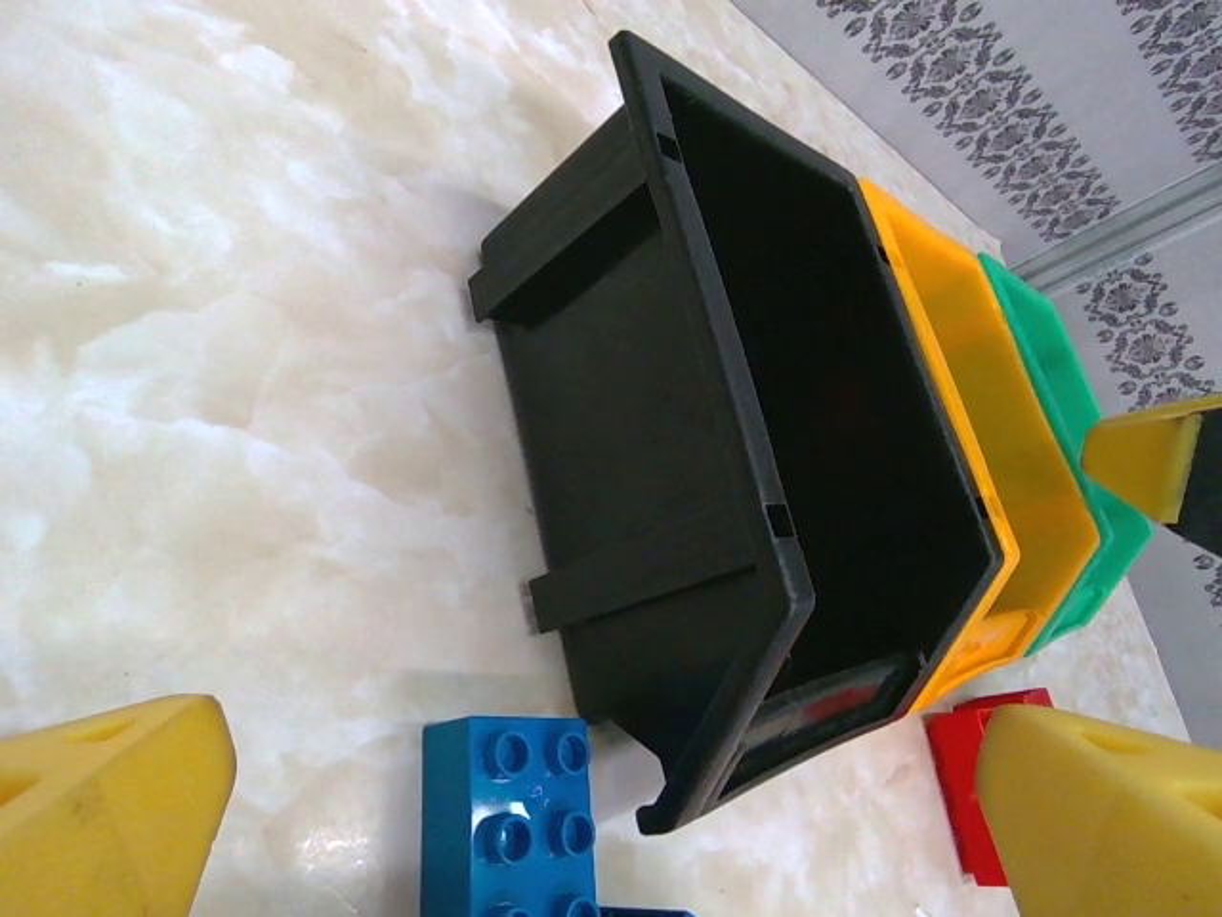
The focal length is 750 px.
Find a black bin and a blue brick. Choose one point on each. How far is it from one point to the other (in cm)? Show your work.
Black bin: at (770, 543), depth: about 14.3 cm
Blue brick: at (506, 841), depth: about 14.9 cm
Difference in the image plane: about 7.9 cm
Depth difference = 14.9 - 14.3 = 0.6 cm
Distance = sqrt(difference in the image plane^2 + depth difference^2) = sqrt(7.9^2 + 0.6^2) = 7.9 cm
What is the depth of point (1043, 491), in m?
0.315
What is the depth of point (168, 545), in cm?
14.4
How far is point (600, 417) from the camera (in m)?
0.189
